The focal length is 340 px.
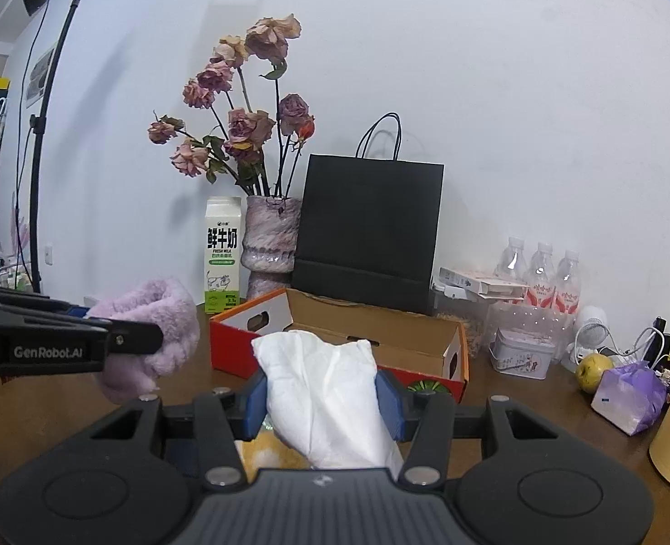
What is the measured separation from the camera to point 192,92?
0.559 m

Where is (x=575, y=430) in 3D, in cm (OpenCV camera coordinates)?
(33.0, 20.5, 33.4)

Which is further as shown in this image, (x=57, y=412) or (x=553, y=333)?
(x=553, y=333)

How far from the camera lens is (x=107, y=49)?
901 millimetres

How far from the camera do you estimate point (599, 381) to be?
1.325 ft

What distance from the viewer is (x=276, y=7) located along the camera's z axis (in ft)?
2.240

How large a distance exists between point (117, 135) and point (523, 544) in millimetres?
1281

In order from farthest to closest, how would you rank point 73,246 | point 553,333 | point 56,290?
point 56,290 > point 73,246 > point 553,333

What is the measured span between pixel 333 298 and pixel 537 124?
0.549m

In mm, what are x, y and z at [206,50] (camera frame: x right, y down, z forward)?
(-357, -644, 764)

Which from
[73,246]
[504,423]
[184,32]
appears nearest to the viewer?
[504,423]

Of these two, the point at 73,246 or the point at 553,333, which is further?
the point at 73,246

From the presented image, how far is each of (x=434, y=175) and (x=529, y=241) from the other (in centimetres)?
25.1

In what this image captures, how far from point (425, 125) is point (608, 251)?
46.6 cm

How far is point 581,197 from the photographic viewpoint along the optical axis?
53.9 centimetres

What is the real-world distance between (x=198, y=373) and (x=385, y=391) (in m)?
0.370

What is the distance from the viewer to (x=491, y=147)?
0.592 meters

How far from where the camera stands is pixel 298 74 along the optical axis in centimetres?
69.6

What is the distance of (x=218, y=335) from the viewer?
41.9 cm

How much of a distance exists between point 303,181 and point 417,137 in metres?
0.267

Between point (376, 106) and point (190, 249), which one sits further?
point (190, 249)

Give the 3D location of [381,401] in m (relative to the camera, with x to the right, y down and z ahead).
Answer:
(0.018, 0.049, 0.122)

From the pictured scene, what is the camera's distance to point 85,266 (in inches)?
41.44
